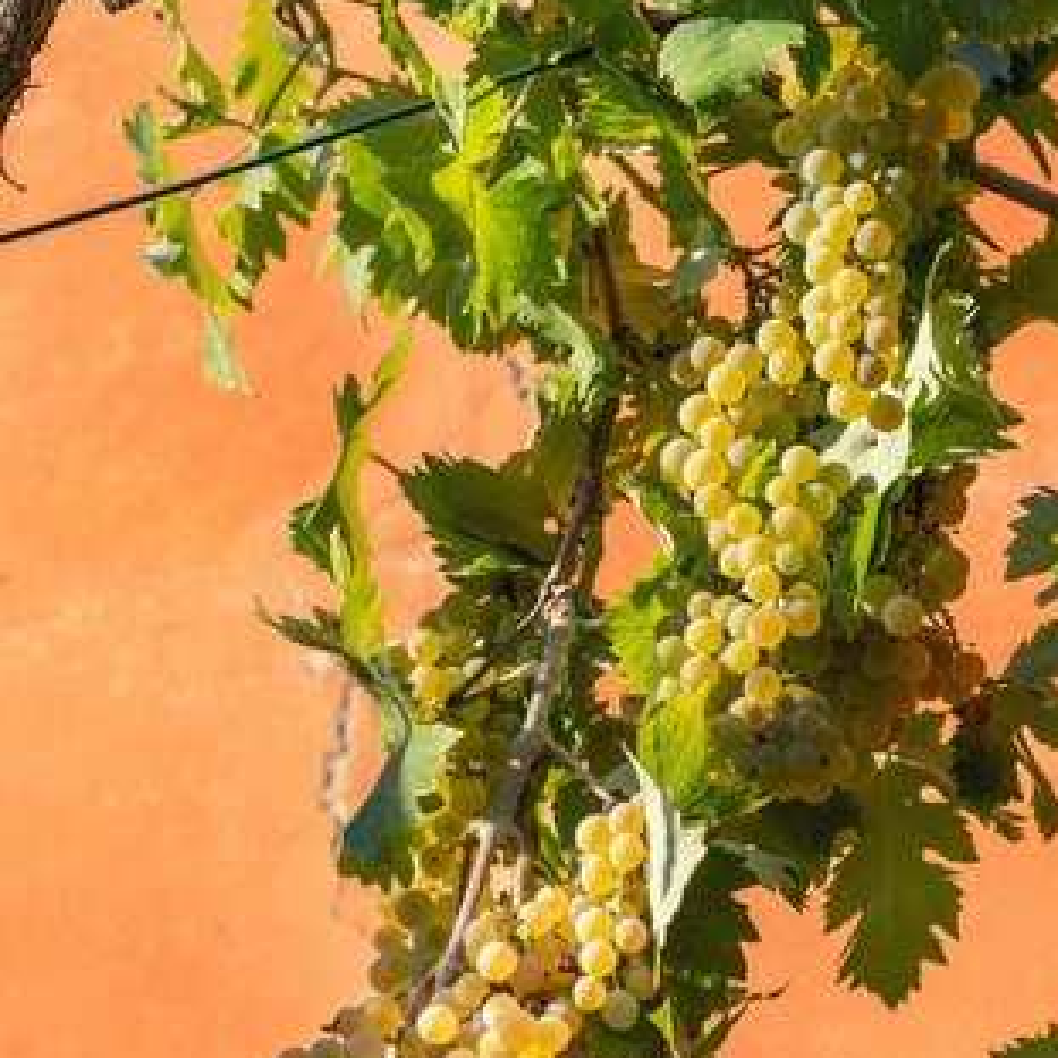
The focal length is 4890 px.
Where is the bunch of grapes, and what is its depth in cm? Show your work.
Location: (794, 430)
Endpoints: (753, 777), (869, 49)
Span in the image = sqrt((869 - 753)**2 + (777 - 49)**2) = 737 px
Real span ~ 25.3 cm
Depth = focal length * real span / span in the image = 4890 * 25.3 / 737 = 167.9 cm
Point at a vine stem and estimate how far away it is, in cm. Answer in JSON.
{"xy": [508, 794], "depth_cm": 173.1}
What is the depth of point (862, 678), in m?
1.71
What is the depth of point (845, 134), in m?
1.68
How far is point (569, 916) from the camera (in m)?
1.69
